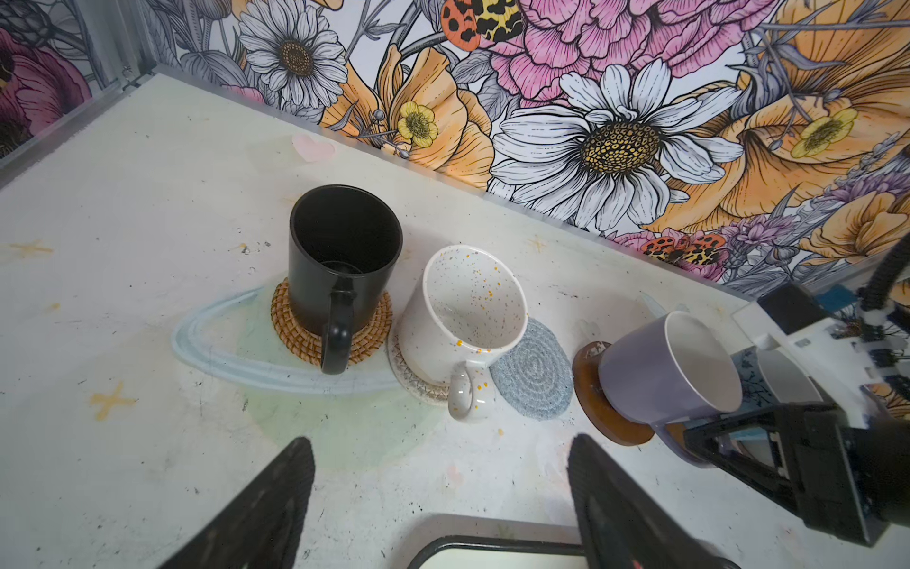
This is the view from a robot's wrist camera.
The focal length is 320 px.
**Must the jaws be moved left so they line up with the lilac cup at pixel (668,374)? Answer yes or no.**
No.

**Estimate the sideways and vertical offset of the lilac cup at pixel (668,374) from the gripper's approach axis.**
Right by 0.198 metres and down by 0.109 metres.

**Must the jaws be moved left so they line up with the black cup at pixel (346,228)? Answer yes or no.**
Yes.

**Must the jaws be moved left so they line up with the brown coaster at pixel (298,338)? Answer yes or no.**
Yes.

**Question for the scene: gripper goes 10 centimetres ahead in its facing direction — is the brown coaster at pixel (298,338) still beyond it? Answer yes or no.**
Yes.

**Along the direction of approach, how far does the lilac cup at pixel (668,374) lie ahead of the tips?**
About 0.148 metres.

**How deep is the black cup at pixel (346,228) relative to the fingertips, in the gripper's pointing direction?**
About 0.203 metres.

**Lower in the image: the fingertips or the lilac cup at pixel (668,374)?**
The fingertips.

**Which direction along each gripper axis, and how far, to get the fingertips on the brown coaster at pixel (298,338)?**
Left by 0.121 metres, down by 0.082 metres and forward by 0.163 metres.

